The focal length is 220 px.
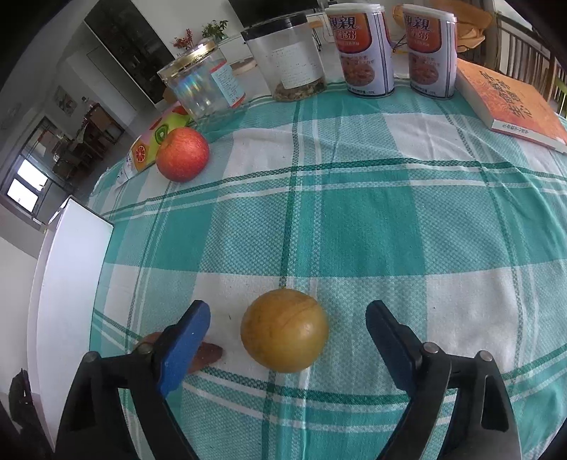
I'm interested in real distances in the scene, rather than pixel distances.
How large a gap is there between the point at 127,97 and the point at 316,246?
4.874 m

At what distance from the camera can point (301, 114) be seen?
222mm

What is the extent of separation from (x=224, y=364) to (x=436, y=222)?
0.606 ft

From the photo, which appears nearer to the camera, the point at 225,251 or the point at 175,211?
the point at 225,251

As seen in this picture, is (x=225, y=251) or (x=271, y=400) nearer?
(x=271, y=400)

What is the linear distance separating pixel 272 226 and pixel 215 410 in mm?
154

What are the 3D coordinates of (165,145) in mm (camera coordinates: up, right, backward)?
(110, -136, -200)

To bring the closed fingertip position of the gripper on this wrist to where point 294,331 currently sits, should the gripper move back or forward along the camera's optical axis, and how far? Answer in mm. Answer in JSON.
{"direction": "back", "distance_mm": 34}

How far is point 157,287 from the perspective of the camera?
19.0 cm

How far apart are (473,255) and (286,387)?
15.4 centimetres

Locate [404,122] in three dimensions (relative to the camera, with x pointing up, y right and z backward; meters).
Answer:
(0.122, 0.119, -0.172)

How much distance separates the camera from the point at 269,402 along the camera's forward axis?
0.116m

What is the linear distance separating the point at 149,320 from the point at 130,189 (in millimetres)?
256

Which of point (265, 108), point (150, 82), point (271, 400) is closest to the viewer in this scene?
point (271, 400)

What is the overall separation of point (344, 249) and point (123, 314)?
0.250 meters

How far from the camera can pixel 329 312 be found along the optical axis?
5.18 inches

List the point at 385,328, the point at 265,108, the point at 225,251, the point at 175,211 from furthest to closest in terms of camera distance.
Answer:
the point at 265,108 → the point at 175,211 → the point at 225,251 → the point at 385,328

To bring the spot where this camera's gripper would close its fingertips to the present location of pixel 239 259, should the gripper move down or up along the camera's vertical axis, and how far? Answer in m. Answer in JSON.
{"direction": "up", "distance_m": 0.024}

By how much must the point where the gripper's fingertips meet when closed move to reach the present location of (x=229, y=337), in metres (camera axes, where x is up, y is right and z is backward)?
(-0.032, -0.043, -0.016)

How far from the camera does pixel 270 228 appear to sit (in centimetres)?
17.2

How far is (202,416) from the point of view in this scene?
123mm

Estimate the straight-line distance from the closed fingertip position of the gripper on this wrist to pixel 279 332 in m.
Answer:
0.036

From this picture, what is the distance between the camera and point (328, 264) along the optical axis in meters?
0.144

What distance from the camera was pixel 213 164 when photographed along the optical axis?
0.775 ft

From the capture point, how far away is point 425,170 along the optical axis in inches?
5.72

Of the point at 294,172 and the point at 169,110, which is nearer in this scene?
the point at 294,172

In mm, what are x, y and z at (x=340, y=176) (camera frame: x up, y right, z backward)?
(55, 44, -170)
